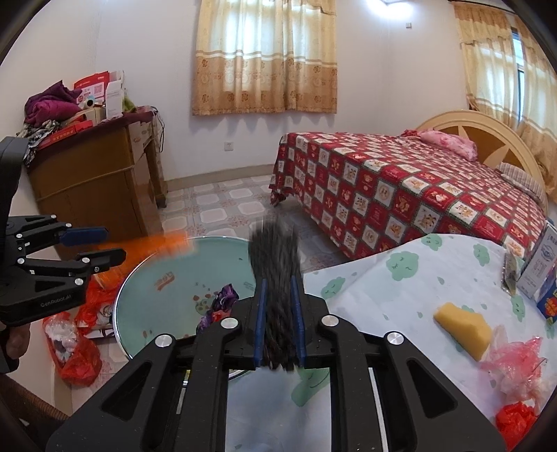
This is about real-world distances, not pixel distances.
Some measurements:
The distance from the spot at (405,187) to the spot at (306,102) is 1.79 m.
Along the camera's viewing axis, the spot at (386,92) is 2.20 m out.
The real-world distance between the spot at (308,238) and the spot at (392,89) is approximately 2.56 m.
Looking through the camera, the spot at (306,102) is about 1.93 m away.
The spot at (405,187) has a depth from the camera of 0.58 m.
Of the spot at (449,305) and the spot at (392,89), the more distant from the viewpoint is the spot at (392,89).
